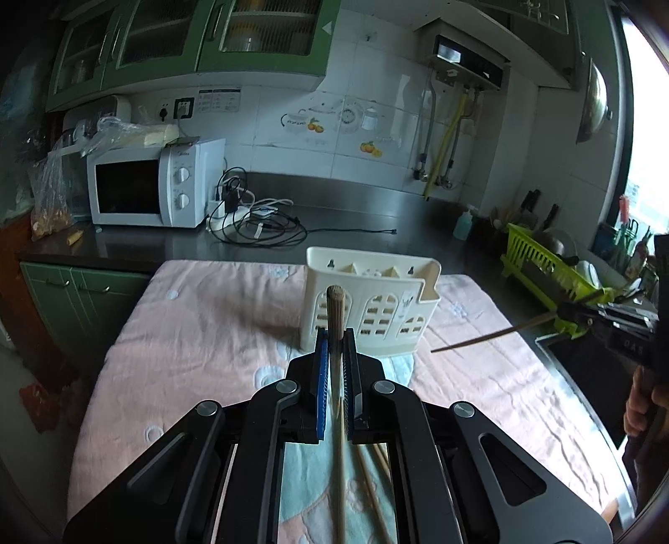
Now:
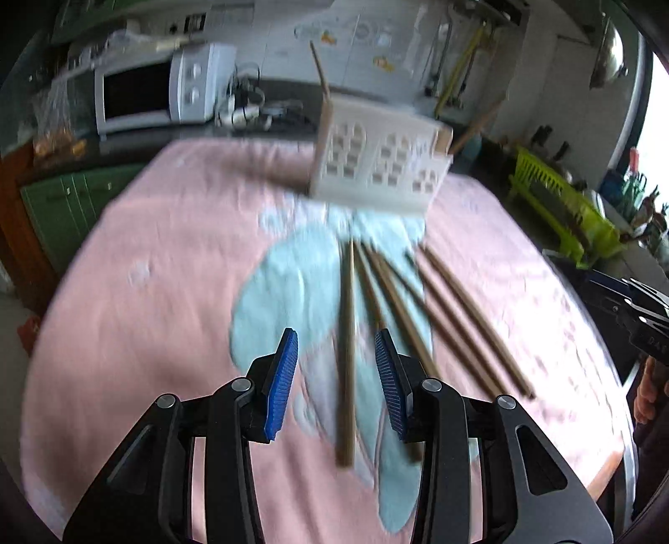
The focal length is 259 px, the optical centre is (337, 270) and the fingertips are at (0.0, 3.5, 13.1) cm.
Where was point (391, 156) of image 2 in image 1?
[378, 312]
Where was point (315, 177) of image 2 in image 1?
[305, 333]
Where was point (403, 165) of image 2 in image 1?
[390, 318]
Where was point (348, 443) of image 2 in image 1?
out of view
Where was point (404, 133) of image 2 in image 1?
[390, 293]
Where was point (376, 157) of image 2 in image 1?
[362, 316]
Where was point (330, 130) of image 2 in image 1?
[316, 297]
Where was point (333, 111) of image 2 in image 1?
[316, 279]
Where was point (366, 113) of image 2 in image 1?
[351, 278]
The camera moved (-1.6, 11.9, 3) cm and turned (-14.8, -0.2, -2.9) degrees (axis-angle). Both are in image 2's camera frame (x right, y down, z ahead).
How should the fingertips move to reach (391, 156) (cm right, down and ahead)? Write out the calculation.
Same point in image 1: (378, 312)
Lens distortion: too large to triangulate
Depth ~ 30.6 cm
Right of the camera ~ 7.1 cm
Down from the camera ~ -14.7 cm
From the fingertips = (right, down, depth) - fingertips = (7.1, -14.7, 30.6) - (0.0, 3.5, 13.1) = (7.1, -18.2, 17.5) cm
Would the fingertips close on that exact spot? no
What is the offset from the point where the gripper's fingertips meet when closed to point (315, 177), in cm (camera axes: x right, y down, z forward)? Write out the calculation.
Same point in image 1: (305, 333)
Lens distortion: too large to triangulate
Depth ~ 32.7 cm
Right of the camera ~ -2.8 cm
Down from the camera ~ -12.4 cm
From the fingertips = (right, down, depth) - fingertips = (-2.8, -12.4, 32.7) - (0.0, 3.5, 13.1) = (-2.8, -15.9, 19.6) cm
Would the fingertips close on that exact spot? no
